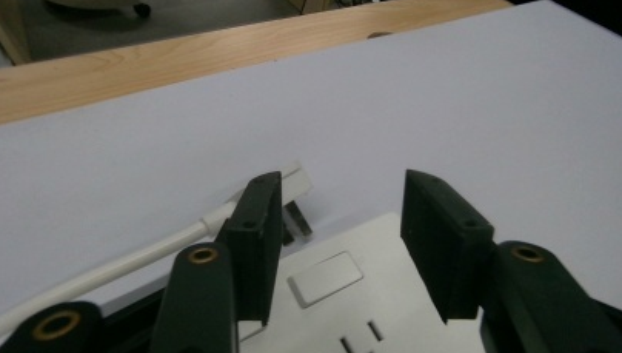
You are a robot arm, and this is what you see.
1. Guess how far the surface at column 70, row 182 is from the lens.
18.0 cm
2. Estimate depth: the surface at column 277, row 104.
23.9 cm
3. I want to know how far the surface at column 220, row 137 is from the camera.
21.3 cm
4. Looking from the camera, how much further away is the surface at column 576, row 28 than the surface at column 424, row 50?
7.0 cm
